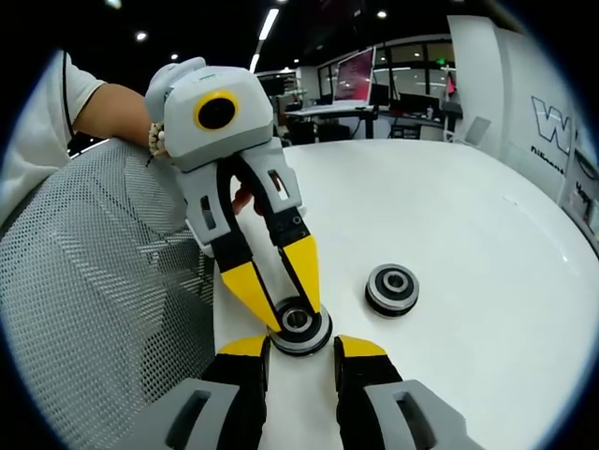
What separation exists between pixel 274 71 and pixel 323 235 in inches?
229.62

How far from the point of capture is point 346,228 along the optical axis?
0.724 ft

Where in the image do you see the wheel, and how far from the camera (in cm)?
(299, 324), 12.0 cm

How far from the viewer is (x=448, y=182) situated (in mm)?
314

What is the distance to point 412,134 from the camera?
67.27 inches

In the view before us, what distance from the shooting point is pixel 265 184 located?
0.13 meters

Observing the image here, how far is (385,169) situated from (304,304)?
34.1 cm

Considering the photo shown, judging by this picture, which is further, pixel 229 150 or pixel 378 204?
pixel 378 204

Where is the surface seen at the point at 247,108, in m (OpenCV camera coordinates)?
(-0.034, -0.081, 0.100)

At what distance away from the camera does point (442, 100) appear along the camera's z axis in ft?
4.85

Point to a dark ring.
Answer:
(393, 307)

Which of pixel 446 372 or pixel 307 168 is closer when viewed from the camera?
pixel 446 372

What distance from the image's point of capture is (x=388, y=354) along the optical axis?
0.11 m

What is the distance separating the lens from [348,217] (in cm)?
23.7

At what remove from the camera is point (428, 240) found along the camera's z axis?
193mm

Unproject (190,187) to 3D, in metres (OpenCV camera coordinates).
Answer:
(-0.079, -0.037, 0.120)

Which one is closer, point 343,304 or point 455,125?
point 343,304

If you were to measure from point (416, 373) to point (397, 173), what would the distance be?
346mm

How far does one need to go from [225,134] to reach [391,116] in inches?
84.63
